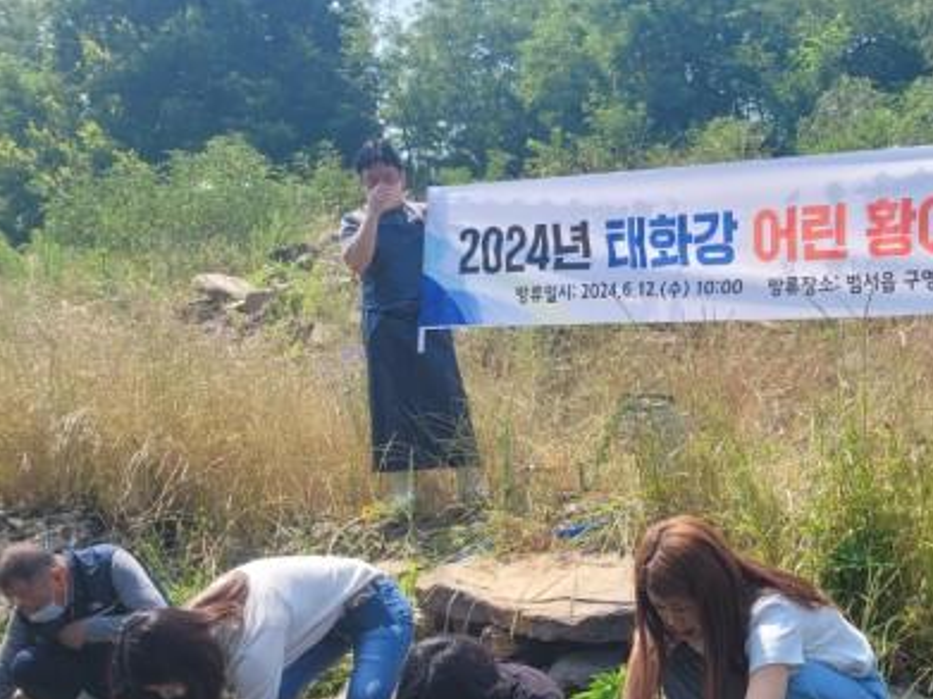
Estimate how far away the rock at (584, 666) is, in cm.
518.8
